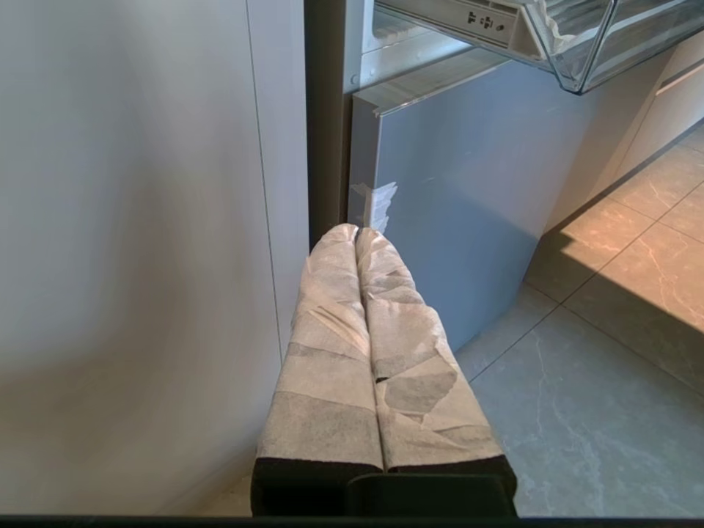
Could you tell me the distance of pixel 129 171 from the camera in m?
0.439

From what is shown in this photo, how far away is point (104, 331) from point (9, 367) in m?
0.095

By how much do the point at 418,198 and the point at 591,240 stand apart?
110.7 centimetres

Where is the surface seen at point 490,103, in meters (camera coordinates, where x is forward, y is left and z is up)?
(0.669, -0.182, 0.215)

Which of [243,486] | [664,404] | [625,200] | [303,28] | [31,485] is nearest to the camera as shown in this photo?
[303,28]

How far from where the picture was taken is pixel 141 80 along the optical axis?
399mm

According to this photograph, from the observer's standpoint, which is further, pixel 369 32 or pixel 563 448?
pixel 563 448

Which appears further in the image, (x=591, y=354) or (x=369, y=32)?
(x=591, y=354)

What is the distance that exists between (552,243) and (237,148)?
1.272 metres

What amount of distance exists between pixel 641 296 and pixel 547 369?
1.355ft

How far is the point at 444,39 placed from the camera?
634 millimetres

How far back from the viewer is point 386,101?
0.548 meters

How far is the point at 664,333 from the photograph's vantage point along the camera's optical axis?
1342mm

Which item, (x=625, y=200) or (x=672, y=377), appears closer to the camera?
(x=672, y=377)

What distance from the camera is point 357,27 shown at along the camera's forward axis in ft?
1.715

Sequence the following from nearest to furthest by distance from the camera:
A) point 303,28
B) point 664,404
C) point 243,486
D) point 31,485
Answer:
point 303,28, point 31,485, point 243,486, point 664,404

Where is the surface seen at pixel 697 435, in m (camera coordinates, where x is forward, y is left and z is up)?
(1.147, -0.762, -0.382)

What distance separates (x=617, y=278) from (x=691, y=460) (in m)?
0.529

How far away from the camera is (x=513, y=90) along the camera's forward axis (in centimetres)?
69.0

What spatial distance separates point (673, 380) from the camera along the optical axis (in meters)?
1.242

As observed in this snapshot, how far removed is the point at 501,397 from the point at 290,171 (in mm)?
831

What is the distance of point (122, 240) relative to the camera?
1.553 ft

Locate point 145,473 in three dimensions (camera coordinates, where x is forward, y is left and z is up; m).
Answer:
(0.733, 0.328, -0.330)
